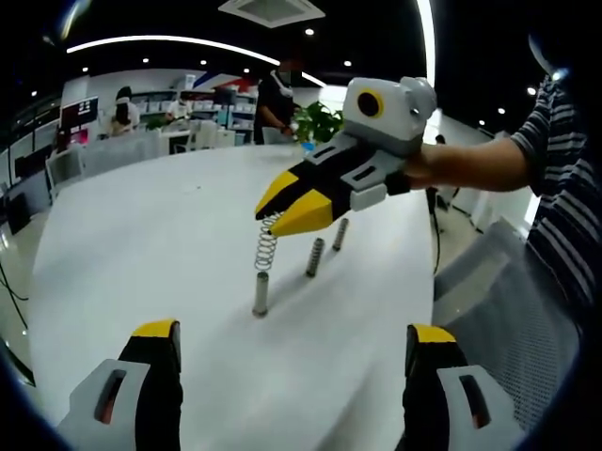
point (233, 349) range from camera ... 161 millimetres.
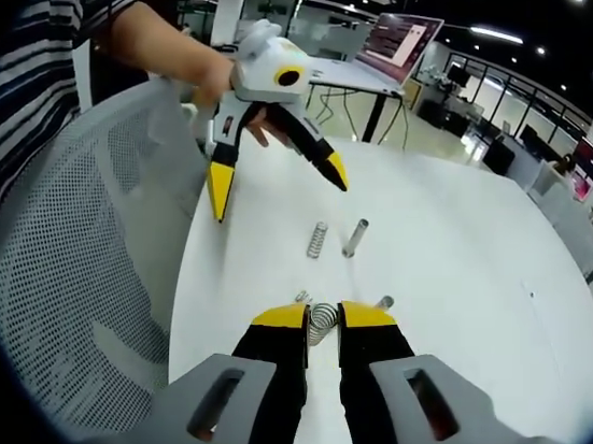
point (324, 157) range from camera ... 257 millimetres.
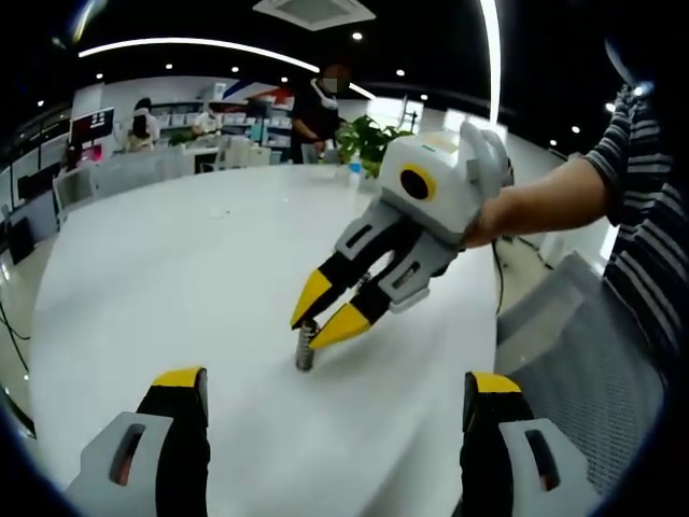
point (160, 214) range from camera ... 432 millimetres.
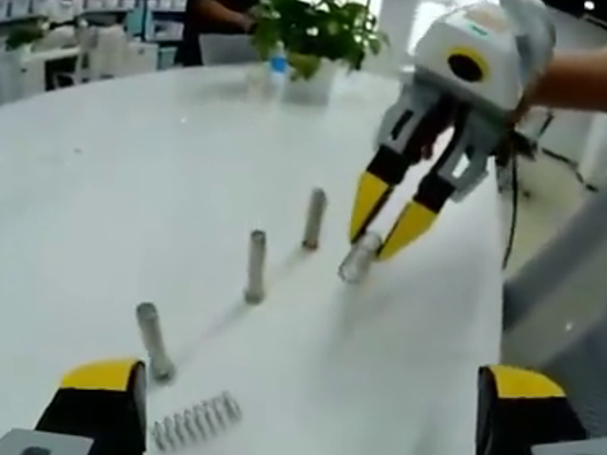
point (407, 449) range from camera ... 164 millimetres.
